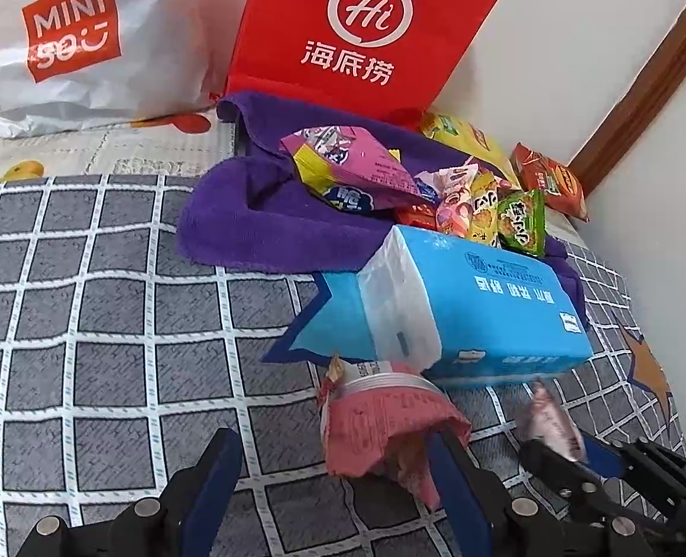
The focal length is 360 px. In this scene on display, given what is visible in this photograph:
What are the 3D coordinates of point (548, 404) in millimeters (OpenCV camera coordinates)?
(107, 60, 158)

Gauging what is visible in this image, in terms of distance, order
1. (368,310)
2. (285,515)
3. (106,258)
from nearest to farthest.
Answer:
(285,515) → (106,258) → (368,310)

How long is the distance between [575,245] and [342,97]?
39.3cm

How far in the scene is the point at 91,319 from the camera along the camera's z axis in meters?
0.155

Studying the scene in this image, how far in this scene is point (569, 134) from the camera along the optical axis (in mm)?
590

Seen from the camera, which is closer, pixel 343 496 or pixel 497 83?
pixel 343 496

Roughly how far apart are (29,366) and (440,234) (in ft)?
0.786

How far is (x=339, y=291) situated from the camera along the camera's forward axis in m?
0.232

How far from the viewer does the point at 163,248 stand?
0.662 feet

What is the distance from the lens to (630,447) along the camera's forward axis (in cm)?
14.9

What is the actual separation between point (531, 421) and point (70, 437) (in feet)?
0.757

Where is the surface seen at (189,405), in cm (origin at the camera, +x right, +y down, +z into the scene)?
(-7.1, 5.6, 15.0)

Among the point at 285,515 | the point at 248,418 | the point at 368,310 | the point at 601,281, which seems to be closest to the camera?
the point at 285,515

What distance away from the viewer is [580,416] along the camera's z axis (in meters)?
0.250

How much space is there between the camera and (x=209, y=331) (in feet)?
0.591

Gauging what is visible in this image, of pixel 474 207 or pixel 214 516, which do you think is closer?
pixel 214 516

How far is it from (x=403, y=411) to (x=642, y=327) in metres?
0.669

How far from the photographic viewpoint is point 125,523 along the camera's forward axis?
55mm

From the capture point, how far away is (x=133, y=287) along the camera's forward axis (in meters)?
0.177

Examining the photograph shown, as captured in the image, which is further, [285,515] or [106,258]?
[106,258]

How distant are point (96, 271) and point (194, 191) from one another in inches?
2.92

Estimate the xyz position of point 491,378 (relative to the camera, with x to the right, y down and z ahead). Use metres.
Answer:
(0.091, 0.058, 0.204)
